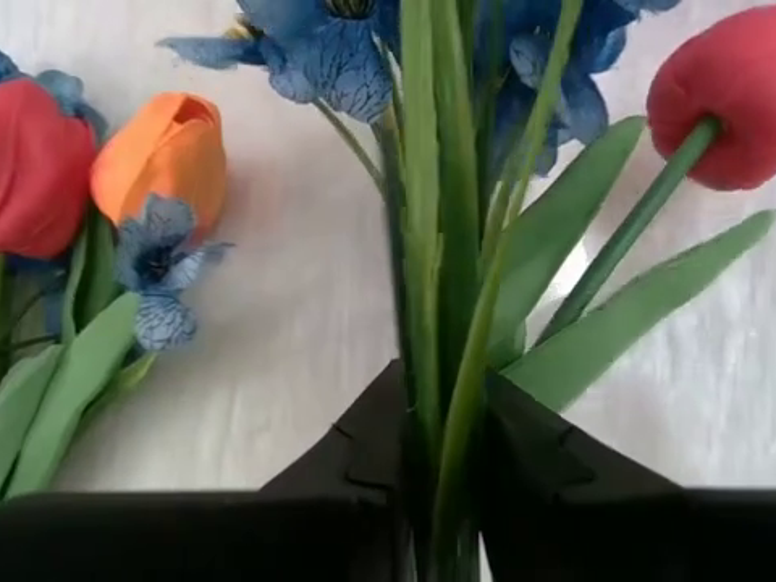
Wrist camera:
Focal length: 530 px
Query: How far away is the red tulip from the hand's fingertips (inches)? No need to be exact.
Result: 4
